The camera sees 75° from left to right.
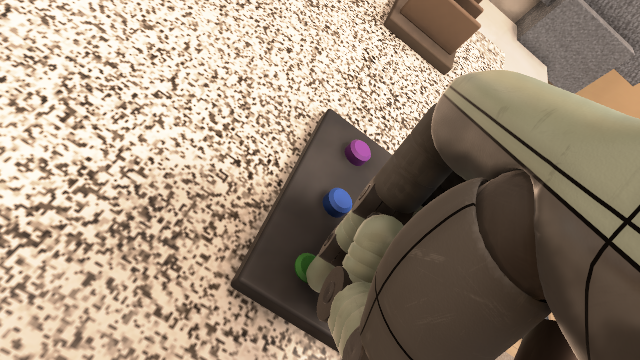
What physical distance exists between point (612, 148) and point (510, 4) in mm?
1682

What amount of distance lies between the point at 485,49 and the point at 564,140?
472mm

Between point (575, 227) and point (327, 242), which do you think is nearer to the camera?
point (575, 227)

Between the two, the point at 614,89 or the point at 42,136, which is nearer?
the point at 42,136

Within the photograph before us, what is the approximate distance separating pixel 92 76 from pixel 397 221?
17.4 cm

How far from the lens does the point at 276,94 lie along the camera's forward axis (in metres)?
0.283

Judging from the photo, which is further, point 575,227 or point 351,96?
point 351,96

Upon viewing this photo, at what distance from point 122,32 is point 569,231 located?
0.249 m

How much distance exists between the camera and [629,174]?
6.8 cm

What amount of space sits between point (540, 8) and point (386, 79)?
4.468 feet

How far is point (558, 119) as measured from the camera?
8.9 centimetres

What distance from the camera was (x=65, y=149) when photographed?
0.194 m

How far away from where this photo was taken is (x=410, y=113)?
0.356m

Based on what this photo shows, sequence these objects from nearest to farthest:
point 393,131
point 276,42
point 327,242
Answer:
point 327,242, point 276,42, point 393,131

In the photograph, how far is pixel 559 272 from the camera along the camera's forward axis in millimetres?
72

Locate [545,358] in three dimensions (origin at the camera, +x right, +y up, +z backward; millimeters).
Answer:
(68, -54, -127)

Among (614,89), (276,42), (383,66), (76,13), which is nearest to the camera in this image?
(76,13)

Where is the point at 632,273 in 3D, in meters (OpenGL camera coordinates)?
(0.045, -0.013, -0.060)

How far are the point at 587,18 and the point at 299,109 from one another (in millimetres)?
1419

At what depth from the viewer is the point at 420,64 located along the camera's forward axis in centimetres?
40.5

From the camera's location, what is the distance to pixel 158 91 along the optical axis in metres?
0.235

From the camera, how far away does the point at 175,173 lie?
0.217 metres

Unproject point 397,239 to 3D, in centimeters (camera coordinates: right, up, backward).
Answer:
(1.9, -1.5, -10.5)
